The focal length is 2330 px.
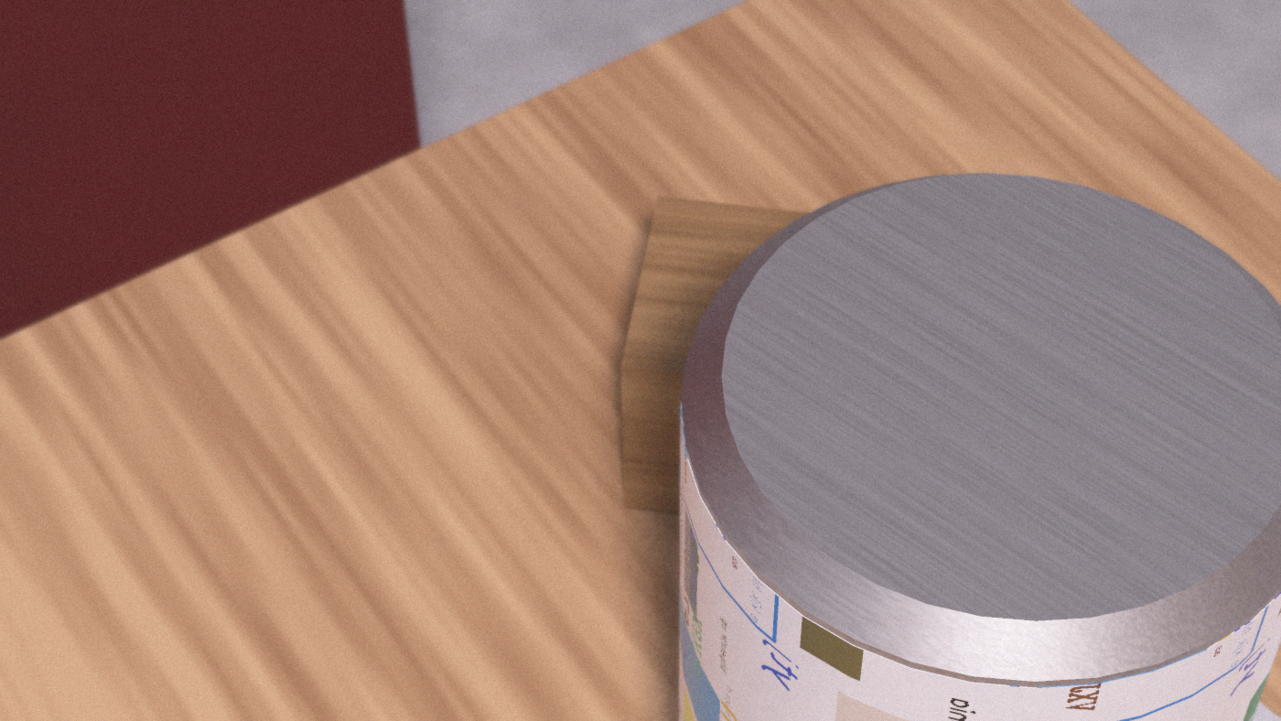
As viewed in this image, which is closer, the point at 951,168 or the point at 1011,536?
the point at 1011,536

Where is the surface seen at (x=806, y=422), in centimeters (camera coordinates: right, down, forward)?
(1.6, 0.6, 23.0)

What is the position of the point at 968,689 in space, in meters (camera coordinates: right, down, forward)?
(0.031, 0.031, 0.218)

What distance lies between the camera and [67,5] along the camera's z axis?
0.735 meters

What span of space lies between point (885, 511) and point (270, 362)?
0.635 ft

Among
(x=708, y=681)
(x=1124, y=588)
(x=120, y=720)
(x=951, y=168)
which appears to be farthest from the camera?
(x=951, y=168)

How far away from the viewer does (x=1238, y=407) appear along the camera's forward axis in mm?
231

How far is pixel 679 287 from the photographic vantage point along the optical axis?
1.175 ft

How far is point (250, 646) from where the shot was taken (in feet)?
1.178

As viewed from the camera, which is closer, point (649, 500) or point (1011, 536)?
point (1011, 536)

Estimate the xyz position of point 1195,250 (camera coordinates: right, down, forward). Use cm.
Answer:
(5.8, -1.2, 24.5)

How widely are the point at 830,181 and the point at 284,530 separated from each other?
12.0 cm

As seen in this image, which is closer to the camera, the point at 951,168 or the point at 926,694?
the point at 926,694

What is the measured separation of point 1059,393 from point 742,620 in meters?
0.039

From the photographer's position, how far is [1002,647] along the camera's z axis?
0.216m

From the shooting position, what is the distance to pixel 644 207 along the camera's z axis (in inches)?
16.48

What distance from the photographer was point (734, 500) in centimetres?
22.7

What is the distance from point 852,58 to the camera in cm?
44.3

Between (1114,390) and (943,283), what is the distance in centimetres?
2.1

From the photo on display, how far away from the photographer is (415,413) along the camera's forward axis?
0.389m

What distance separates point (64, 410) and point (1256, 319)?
220 millimetres

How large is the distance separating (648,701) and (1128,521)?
14.2 centimetres

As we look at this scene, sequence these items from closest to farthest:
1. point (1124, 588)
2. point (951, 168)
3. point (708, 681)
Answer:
point (1124, 588) → point (708, 681) → point (951, 168)
